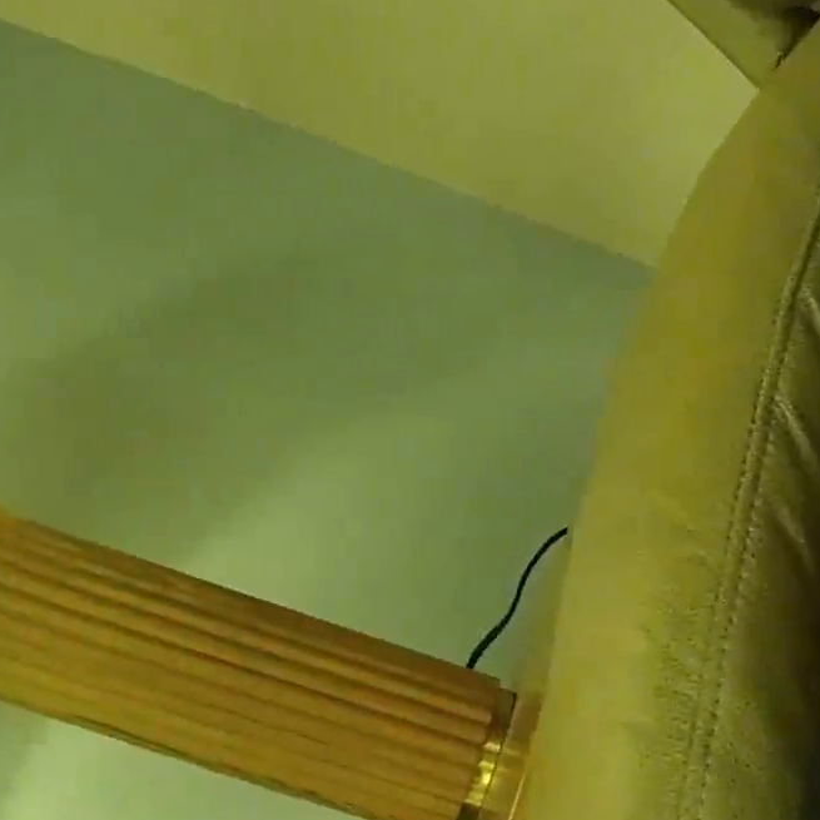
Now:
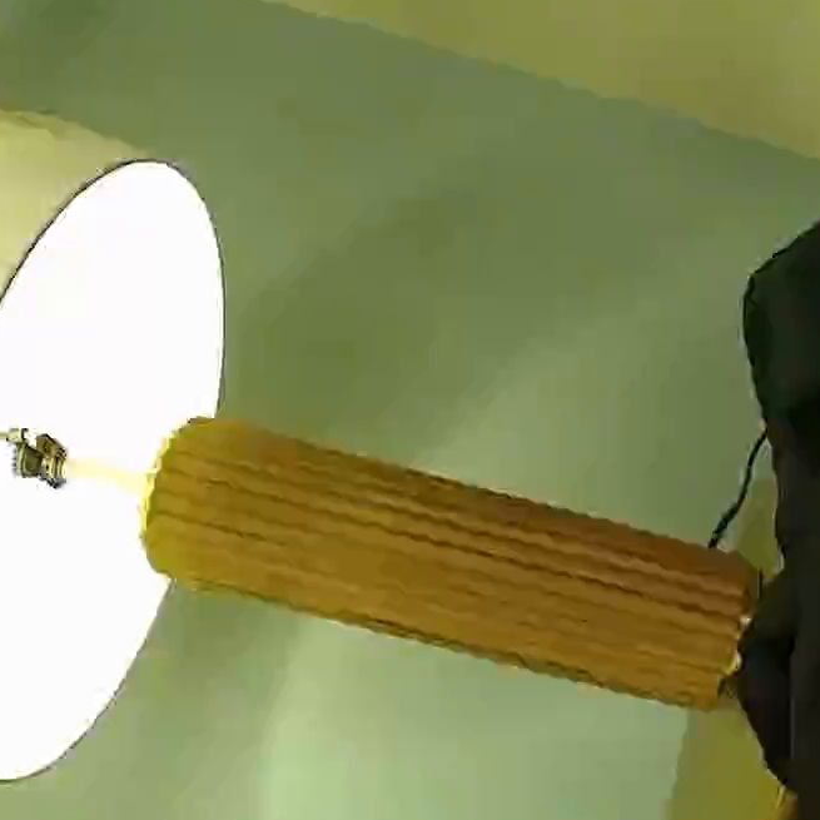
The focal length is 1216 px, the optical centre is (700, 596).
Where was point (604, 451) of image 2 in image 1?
[399, 547]
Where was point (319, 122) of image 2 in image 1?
[140, 185]
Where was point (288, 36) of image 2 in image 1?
[120, 95]
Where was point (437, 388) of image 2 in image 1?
[215, 477]
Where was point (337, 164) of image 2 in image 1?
[153, 229]
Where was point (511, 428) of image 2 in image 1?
[303, 517]
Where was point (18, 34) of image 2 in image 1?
out of view
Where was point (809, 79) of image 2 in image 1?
[645, 190]
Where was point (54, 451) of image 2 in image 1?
out of view
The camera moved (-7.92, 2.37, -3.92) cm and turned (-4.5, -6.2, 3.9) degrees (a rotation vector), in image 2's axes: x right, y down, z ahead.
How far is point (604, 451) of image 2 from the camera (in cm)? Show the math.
Same point in image 1: (399, 547)
Lens distortion: small
With the camera's turn undone = (399, 547) rotated by (4.5, 6.2, -3.9) degrees = (528, 469)
Parallax in x = 528 - 604 = -76 px
Pixels from centre = 528 - 700 = -172 px
Depth = (focal length × move right - pixels from centre × move ahead) / parallax = (1216 × (-7.92) - (-172) × (-3.92)) / (-76) = (-9630.72 - 674.24) / (-76) = -10304.96 / (-76) = 135.6 cm
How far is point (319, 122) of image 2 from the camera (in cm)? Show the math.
Same point in image 1: (140, 185)
Lens distortion: too large to triangulate
Depth by eye ≈ 143.2 cm
